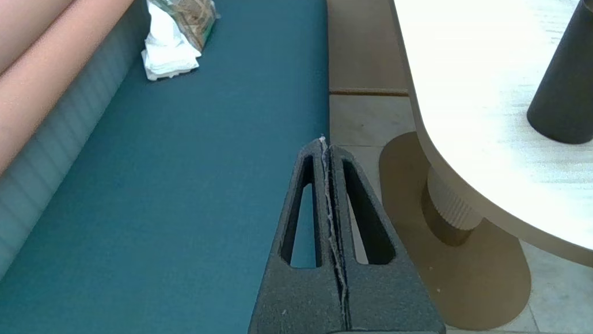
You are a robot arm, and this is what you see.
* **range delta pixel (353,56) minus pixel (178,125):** 79 centimetres
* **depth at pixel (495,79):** 43 centimetres
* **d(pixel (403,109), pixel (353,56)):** 34 centimetres
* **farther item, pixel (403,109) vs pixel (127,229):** pixel (403,109)
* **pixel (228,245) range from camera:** 62 centimetres
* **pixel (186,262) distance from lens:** 60 centimetres
